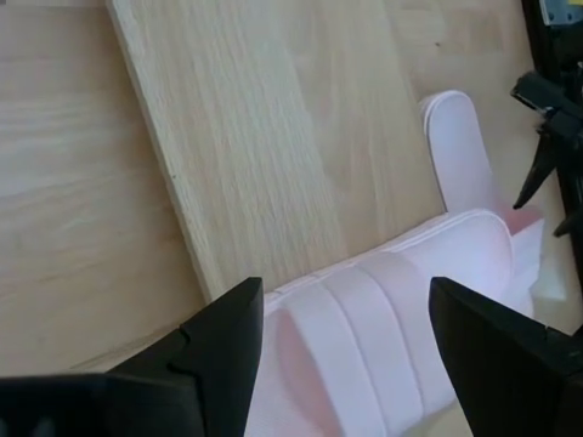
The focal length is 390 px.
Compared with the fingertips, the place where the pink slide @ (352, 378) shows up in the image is lower.
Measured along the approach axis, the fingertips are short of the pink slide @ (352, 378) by 53 millimeters.
